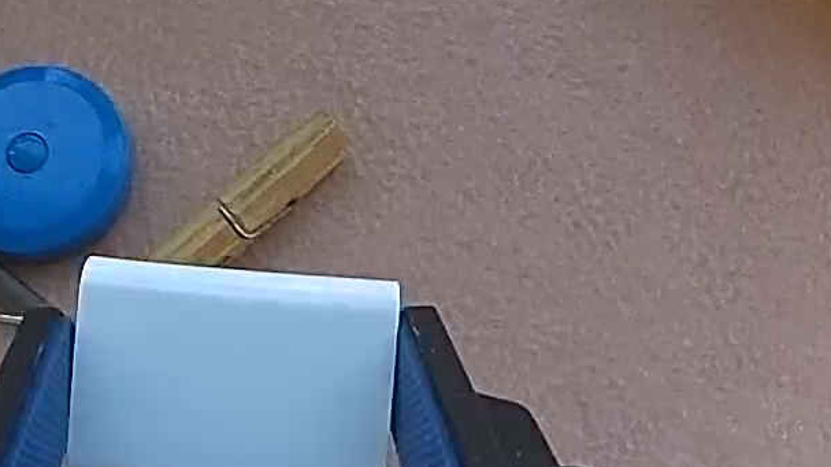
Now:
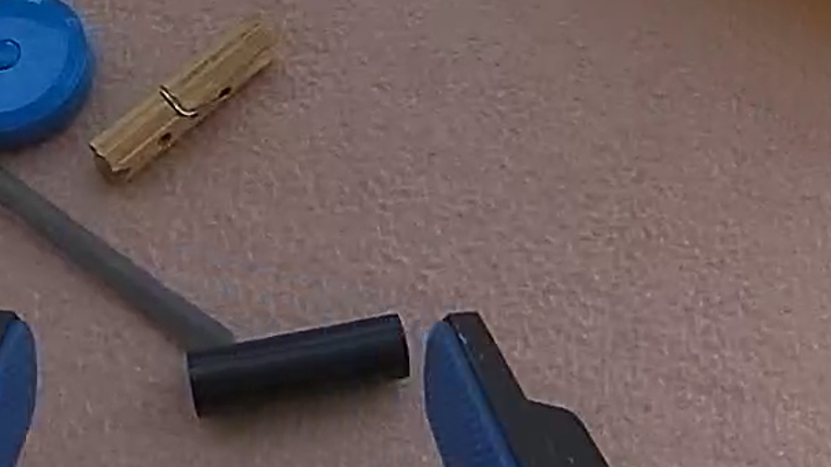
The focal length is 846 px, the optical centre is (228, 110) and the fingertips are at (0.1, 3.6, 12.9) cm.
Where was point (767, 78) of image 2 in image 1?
out of view
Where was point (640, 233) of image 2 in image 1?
[731, 361]
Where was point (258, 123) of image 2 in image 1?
[328, 239]
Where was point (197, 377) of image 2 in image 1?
out of view
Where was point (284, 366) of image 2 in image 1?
out of view
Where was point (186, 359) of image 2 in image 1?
out of view
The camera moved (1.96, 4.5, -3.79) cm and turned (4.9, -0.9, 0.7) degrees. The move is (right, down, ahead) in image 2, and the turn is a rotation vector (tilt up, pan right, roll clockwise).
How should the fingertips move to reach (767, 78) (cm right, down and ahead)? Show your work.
Same point in image 1: out of view, so can't triangulate
Estimated depth ~ 23.5 cm
Right of the camera ~ 17.6 cm
Down from the camera ~ -1.0 cm
From the fingertips = (right, down, depth) - fingertips = (17.6, -1.0, 23.5) - (0.1, 3.6, 12.9) = (17.5, -4.6, 10.6) cm
Between the fingers? no
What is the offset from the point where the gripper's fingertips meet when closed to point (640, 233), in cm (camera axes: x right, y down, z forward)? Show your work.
Same point in image 1: (731, 361)
Lens distortion: too large to triangulate
Estimated depth ~ 21.4 cm
Right of the camera ~ 11.5 cm
Down from the camera ~ 3.4 cm
From the fingertips = (right, down, depth) - fingertips = (11.5, 3.4, 21.4) - (0.1, 3.6, 12.9) = (11.4, -0.2, 8.5) cm
Between the fingers? no
